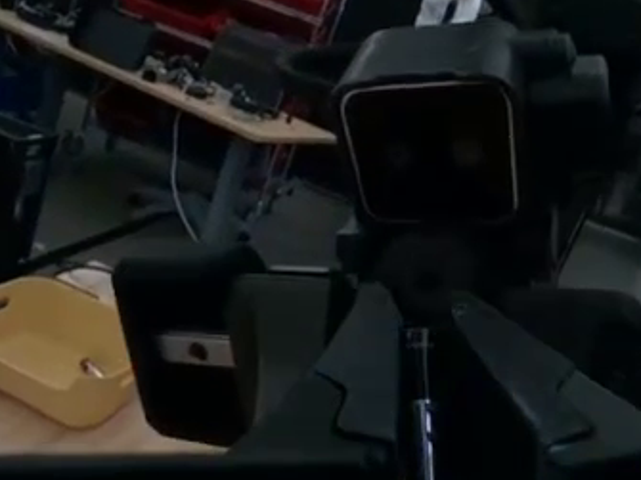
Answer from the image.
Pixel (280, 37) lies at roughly 3.17 metres from the camera.
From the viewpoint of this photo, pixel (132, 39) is 2.69 metres away.
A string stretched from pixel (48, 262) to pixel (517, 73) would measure 2.61 metres.
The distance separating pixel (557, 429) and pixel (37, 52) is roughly 3.45 metres.
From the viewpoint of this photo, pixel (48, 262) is 2.50 metres away.
